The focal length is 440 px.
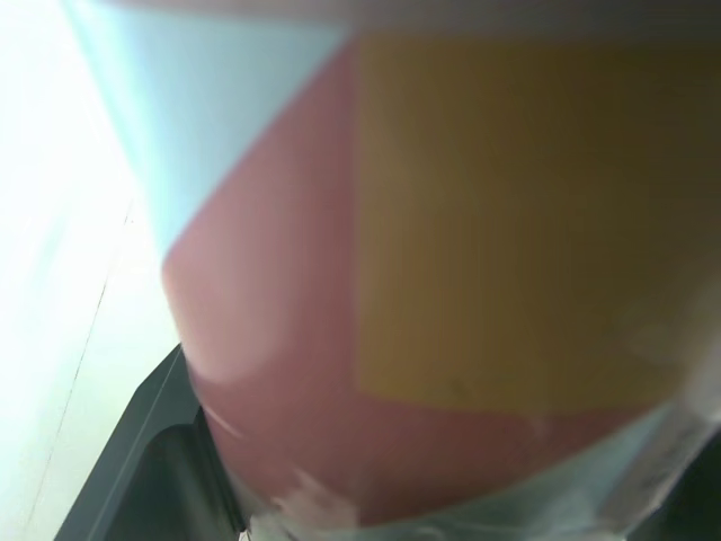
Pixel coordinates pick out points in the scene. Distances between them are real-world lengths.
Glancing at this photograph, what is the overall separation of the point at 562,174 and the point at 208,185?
0.177 feet

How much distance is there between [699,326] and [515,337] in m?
0.027

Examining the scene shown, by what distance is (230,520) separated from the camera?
72 millimetres

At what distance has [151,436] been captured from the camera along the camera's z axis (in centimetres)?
6.5

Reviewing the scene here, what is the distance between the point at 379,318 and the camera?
54 mm

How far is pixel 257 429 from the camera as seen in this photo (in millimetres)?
62

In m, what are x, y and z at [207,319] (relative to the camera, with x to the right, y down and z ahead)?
(-0.023, 0.008, 0.066)

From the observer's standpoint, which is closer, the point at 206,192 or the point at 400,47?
the point at 400,47

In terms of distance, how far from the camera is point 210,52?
7.5 cm

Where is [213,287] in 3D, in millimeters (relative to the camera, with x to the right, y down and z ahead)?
(-22, 3, 66)

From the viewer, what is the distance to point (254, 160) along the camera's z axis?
62 mm

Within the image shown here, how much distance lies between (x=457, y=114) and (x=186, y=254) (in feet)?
0.154

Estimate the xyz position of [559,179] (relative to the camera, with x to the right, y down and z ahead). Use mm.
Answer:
(23, -10, 51)

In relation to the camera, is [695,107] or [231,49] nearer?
[695,107]

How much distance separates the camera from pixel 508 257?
52 mm

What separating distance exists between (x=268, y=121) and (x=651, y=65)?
47 millimetres

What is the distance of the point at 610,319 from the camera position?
5.5cm

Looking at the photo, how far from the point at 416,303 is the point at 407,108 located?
0.075 ft

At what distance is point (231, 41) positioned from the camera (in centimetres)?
7.0

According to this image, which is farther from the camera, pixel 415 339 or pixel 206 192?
pixel 206 192

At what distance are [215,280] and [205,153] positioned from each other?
0.025 meters
